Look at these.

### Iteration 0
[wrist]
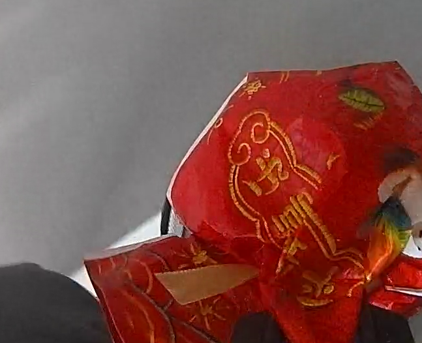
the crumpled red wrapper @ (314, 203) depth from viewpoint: 10 centimetres

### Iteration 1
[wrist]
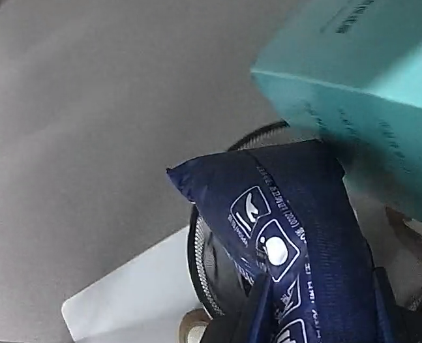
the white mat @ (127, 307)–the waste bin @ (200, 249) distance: 28 centimetres
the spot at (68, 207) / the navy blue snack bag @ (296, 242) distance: 61 centimetres
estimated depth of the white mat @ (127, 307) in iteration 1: 56 centimetres
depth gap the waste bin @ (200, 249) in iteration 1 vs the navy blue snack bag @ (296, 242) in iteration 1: 23 centimetres
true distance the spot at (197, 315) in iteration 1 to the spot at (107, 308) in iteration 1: 16 centimetres
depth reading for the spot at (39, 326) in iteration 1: 59 centimetres
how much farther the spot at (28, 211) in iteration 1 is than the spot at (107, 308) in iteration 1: 11 centimetres
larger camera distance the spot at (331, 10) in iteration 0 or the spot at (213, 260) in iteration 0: the spot at (331, 10) in iteration 0
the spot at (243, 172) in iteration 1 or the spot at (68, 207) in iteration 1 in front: the spot at (243, 172) in iteration 1
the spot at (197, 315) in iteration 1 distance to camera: 48 centimetres
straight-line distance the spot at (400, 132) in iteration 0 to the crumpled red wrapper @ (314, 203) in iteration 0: 3 centimetres
